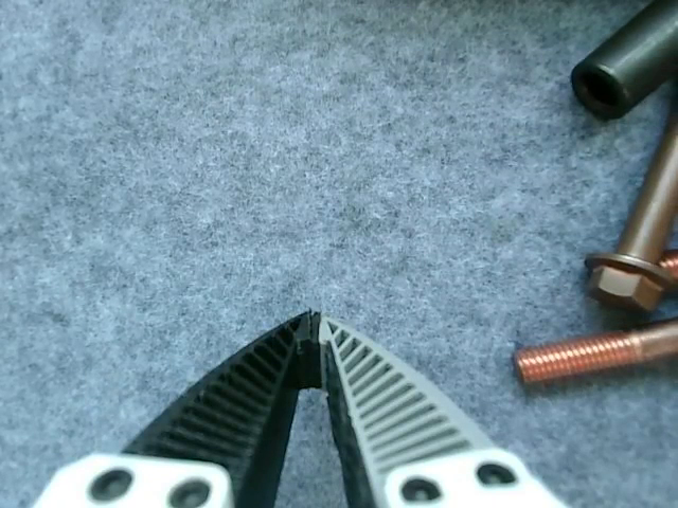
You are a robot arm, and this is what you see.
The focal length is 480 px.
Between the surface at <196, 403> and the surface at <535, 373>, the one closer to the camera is the surface at <196, 403>.
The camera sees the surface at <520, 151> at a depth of thirteen centimetres.
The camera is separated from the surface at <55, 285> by thirteen centimetres.
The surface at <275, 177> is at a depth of thirteen centimetres.
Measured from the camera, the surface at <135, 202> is thirteen centimetres away.
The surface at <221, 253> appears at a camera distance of thirteen centimetres.
